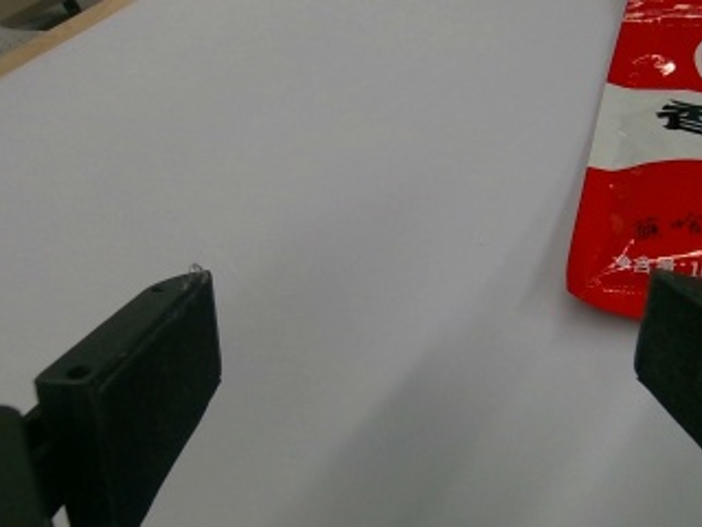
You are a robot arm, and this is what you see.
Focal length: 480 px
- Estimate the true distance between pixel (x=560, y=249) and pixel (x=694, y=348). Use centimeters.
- 9.7 cm
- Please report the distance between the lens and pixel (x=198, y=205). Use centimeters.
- 22.2 cm
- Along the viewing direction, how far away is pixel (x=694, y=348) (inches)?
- 3.0 in
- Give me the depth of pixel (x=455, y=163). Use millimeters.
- 204 mm
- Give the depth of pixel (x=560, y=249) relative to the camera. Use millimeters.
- 170 mm
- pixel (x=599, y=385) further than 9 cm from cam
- yes
